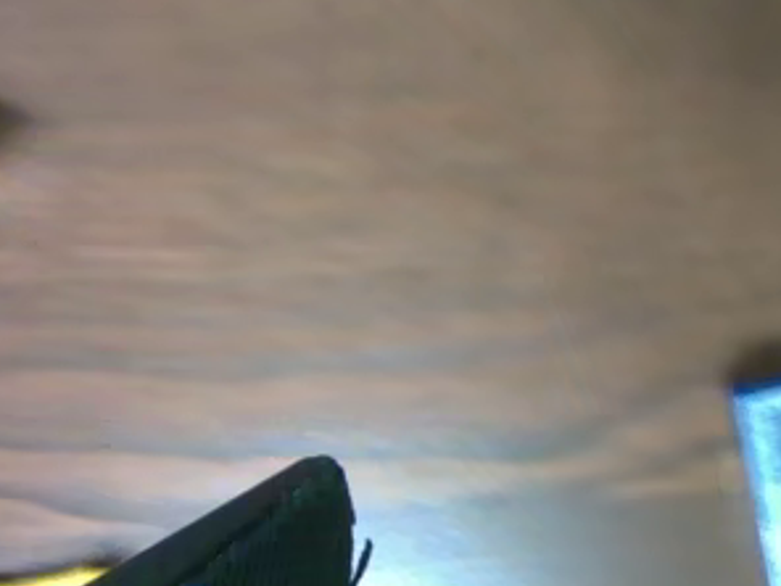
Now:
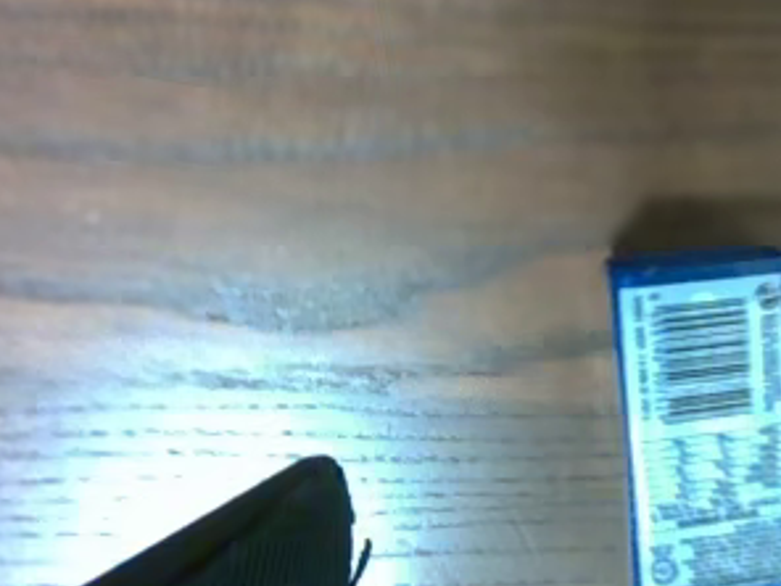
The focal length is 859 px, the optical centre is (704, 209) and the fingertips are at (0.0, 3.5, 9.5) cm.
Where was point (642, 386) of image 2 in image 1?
[764, 463]
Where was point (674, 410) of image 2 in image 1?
out of view
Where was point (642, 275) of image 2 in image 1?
[750, 392]
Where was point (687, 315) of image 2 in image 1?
out of view
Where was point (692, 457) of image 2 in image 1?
out of view
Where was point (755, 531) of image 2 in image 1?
out of view
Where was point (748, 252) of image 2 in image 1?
out of view
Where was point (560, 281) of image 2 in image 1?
[693, 405]
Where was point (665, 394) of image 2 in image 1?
[779, 466]
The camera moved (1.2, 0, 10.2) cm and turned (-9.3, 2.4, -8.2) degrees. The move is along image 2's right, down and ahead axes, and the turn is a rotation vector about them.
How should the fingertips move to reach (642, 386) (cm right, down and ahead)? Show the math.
Same point in image 1: (764, 463)
Lens distortion: small
Without the rotation = (764, 463) rotated by (9.3, -2.4, 8.2) degrees = (701, 320)
Disparity in y = 320 − 386 = -66 px
Pixels from centre = 320 − 209 = 111 px
Depth = (focal length × move down − pixels from centre × move ahead) ÷ disparity = (859 × 0 − 111 × 10.2) ÷ (-66) = (0 − 1132.2) ÷ (-66) = -1132.2 ÷ (-66) = 17.2 cm
Right of the camera = (x − centre x) × depth ÷ focal length = (642 − 704) × 17.2 ÷ 859 = -1.2 cm
Down from the camera = (y − centre y) × depth ÷ focal length = (386 − 209) × 17.2 ÷ 859 = 3.5 cm
From the fingertips = (right, down, depth) − fingertips = (-1.2, 3.5, 17.2) − (0.0, 3.5, 9.5) = (-1.2, 0.0, 7.7) cm
Between the fingers? no
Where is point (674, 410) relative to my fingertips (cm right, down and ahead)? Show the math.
Same point in image 1: out of view, so can't triangulate
Estimated depth ≈ 17.6 cm
Right of the camera = (x − centre x) × depth ÷ focal length = (674 − 704) × 17.6 ÷ 859 = -0.6 cm
Down from the camera = (y − centre y) × depth ÷ focal length = (410 − 209) × 17.6 ÷ 859 = 4.1 cm
From the fingertips = (right, down, depth) − fingertips = (-0.6, 4.1, 17.6) − (0.0, 3.5, 9.5) = (-0.6, 0.6, 8.1) cm
Between the fingers? no
